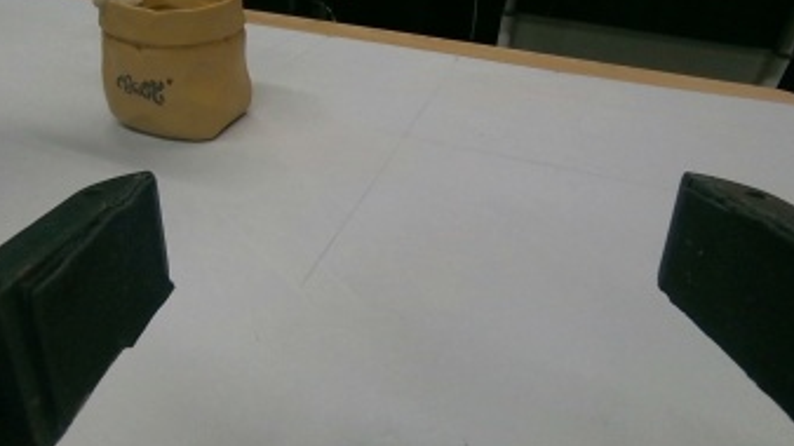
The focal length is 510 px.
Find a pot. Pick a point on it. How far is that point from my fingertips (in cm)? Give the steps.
Where the fingertips would meet: pixel (410, 205), depth ≈ 11.2 cm
Pot: pixel (177, 57), depth ≈ 26.7 cm
Ahead = object depth − fingertip depth = 26.7 − 11.2 = 15.5 cm
Right of the fingertips ≈ -11.0 cm
Down from the fingertips ≈ -6.9 cm
Distance = √(ahead² + right² + down²) = √(15.5² + (-11.0)² + (-6.9)²) = 20.2 cm
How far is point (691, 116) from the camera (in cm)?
34.4
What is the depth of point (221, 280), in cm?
20.6
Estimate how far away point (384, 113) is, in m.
0.34
